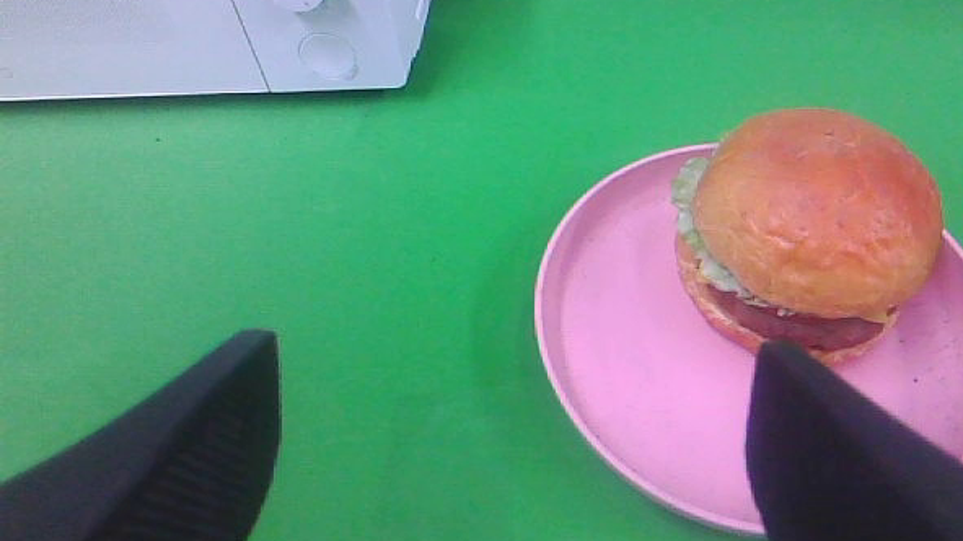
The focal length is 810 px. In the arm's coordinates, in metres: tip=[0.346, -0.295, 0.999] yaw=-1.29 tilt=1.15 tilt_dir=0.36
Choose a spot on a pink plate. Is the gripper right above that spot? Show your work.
Pink plate: at (628, 359)
Where the gripper would land: below the picture
Offset right in the picture: about 0.019 m
Offset up in the picture: about 0.149 m
Picture right, in the arm's axes = (cos(yaw), sin(yaw)) = (cos(-1.29), sin(-1.29)) = (0.277, -0.961)
Picture up, in the arm's axes = (-sin(yaw), cos(yaw)) = (0.961, 0.277)
Move = offset right * picture right + offset up * picture up = 0.019 * (0.277, -0.961) + 0.149 * (0.961, 0.277) = (0.148, 0.023) m
Target = tip + move = (0.346, -0.295) + (0.148, 0.023) = (0.494, -0.272) m
Distance to move = sqrt(0.148^2 + 0.023^2) = 0.150 m
Lined up (within 0.02 m)? 0.150 >= 0.02, so no
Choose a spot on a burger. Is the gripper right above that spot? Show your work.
Burger: at (807, 228)
Where the gripper would land: below the picture
Offset right in the picture: about 0.092 m
Offset up in the picture: about 0.147 m
Picture right, in the arm's axes = (cos(yaw), sin(yaw)) = (cos(-1.29), sin(-1.29)) = (0.277, -0.961)
Picture up, in the arm's axes = (-sin(yaw), cos(yaw)) = (0.961, 0.277)
Move = offset right * picture right + offset up * picture up = 0.092 * (0.277, -0.961) + 0.147 * (0.961, 0.277) = (0.167, -0.048) m
Target = tip + move = (0.346, -0.295) + (0.167, -0.048) = (0.513, -0.343) m
Distance to move = sqrt(0.167^2 + (-0.048)^2) = 0.174 m
Lined up (within 0.02 m)? 0.174 >= 0.02, so no
